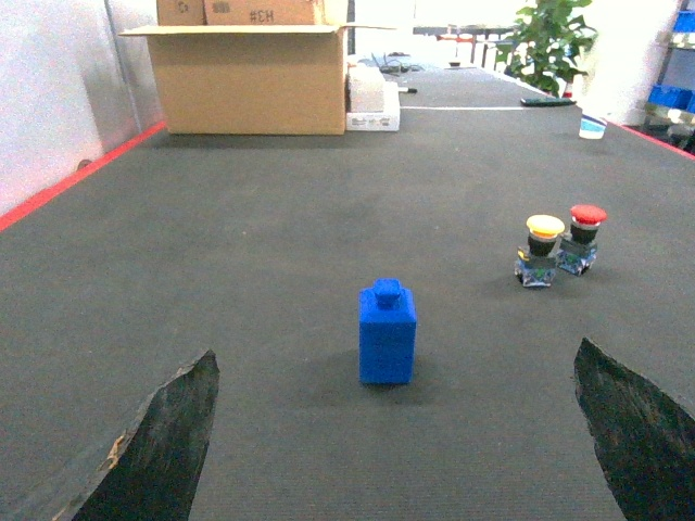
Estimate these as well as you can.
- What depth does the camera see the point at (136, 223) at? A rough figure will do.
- In this image, the depth of the point at (136, 223) is roughly 0.68 meters.
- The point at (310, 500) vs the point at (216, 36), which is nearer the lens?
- In the comparison between the point at (310, 500) and the point at (216, 36), the closer to the camera is the point at (310, 500).
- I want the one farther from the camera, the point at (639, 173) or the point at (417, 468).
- Of the point at (639, 173) and the point at (417, 468), the one with the larger depth is the point at (639, 173).
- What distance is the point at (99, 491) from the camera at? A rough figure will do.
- The z-distance from the camera to the point at (99, 491) is 0.06 meters.
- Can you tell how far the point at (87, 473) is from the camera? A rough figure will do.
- Along the camera's viewing axis, the point at (87, 473) is 0.06 meters out.
